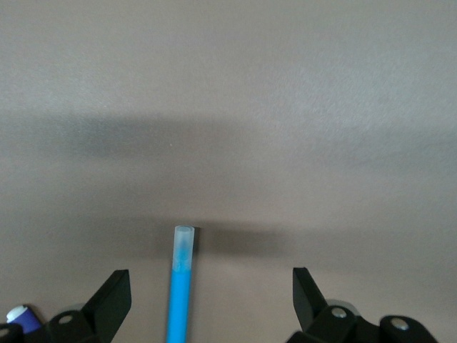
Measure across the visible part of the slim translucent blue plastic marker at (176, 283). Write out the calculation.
Real size ≈ 1.5 cm
Edge pixels: (170, 283), (189, 285)
Size in pixels = √((189 - 170)² + (285 - 283)²) = 19 px
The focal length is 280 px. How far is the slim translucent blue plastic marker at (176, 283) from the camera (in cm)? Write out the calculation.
Distance = focal length · real size / size in pixels = 280 · 1.5 / 19 = 22.1 cm
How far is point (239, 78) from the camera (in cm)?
20.0
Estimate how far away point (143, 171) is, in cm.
21.4
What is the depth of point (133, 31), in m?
0.196
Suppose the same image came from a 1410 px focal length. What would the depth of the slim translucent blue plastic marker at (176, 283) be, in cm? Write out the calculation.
Distance = focal length · real size / size in pixels = 1410 · 1.5 / 19 = 111.3 cm
